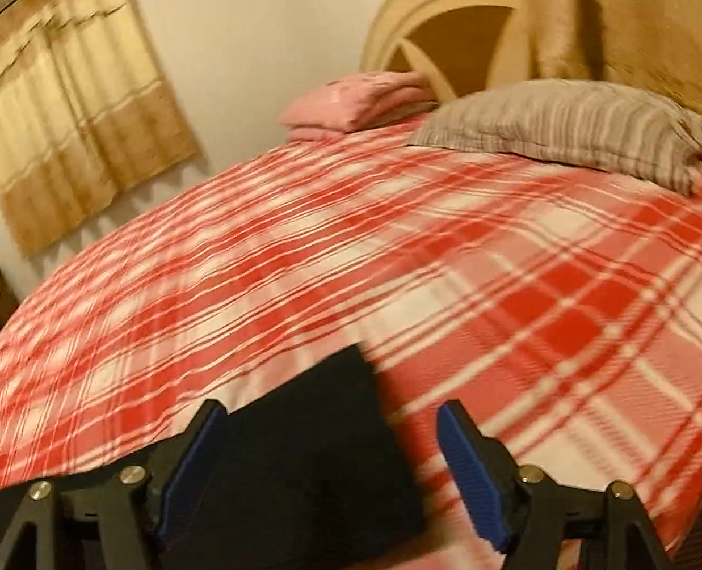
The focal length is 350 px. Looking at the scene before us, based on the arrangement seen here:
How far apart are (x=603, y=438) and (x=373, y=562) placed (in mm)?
107

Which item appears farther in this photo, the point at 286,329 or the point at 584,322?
the point at 286,329

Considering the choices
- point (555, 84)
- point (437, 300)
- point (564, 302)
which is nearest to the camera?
point (564, 302)

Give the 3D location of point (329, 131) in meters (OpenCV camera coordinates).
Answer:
(-0.068, -0.534, 1.124)

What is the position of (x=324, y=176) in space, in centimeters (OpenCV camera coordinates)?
(-5.5, -23.7, 73.0)

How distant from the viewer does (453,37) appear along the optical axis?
884 millimetres

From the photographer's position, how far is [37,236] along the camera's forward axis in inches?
67.01

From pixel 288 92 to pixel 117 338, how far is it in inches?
84.12

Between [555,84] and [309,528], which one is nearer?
[309,528]

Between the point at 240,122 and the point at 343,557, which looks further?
the point at 240,122

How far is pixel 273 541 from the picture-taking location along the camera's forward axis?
0.385ft

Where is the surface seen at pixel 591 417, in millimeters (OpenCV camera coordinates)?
(106, 55, 117)

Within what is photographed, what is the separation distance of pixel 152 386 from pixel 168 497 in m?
0.292

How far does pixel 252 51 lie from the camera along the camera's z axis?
1843mm

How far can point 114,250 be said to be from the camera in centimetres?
91.2

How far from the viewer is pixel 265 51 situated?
187.3 centimetres

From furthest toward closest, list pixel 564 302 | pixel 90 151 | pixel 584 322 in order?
pixel 90 151 > pixel 564 302 > pixel 584 322

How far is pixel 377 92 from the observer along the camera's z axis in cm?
102.8

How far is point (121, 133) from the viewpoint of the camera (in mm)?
1730

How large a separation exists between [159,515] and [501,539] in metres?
0.075

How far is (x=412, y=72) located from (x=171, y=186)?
68.20 inches

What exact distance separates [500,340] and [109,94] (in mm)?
2487

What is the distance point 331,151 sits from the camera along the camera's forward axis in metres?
0.927
